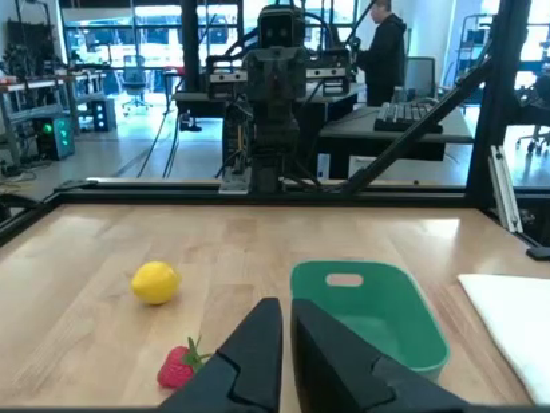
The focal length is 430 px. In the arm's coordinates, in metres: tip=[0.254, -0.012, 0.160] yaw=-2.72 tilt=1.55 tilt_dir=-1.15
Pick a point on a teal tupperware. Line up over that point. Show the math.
Teal tupperware: pixel (365, 311)
Spot straight below the gripper: below the picture
Offset right in the picture ≈ 0.095 m
Offset up in the picture ≈ 0.252 m
Picture right, in the arm's axes = (cos(yaw), sin(yaw)) = (cos(-2.72), sin(-2.72)) = (-0.912, -0.409)
Picture up, in the arm's axes = (-sin(yaw), cos(yaw)) = (0.409, -0.912)
Move = offset right · picture right + offset up · picture up = 0.095 · (-0.912, -0.409) + 0.252 · (0.409, -0.912) = (0.016, -0.269) m
Target = tip + move = (0.254, -0.012) + (0.016, -0.269) = (0.270, -0.281) m
Distance to move = √(0.016² + (-0.269)²) = 0.269 m
Lined up before moving (within 0.02 m)? 0.269 ≥ 0.02, so no
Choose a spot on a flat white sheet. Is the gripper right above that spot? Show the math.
Flat white sheet: pixel (546, 329)
Spot straight below the gripper: below the picture
Offset right in the picture ≈ 0.255 m
Offset up in the picture ≈ 0.236 m
Picture right, in the arm's axes = (cos(yaw), sin(yaw)) = (cos(-2.72), sin(-2.72)) = (-0.912, -0.409)
Picture up, in the arm's axes = (-sin(yaw), cos(yaw)) = (0.409, -0.912)
Move = offset right · picture right + offset up · picture up = 0.255 · (-0.912, -0.409) + 0.236 · (0.409, -0.912) = (-0.136, -0.320) m
Target = tip + move = (0.254, -0.012) + (-0.136, -0.320) = (0.118, -0.332) m
Distance to move = √((-0.136)² + (-0.320)²) = 0.348 m
Lined up (within 0.02 m)? 0.348 ≥ 0.02, so no
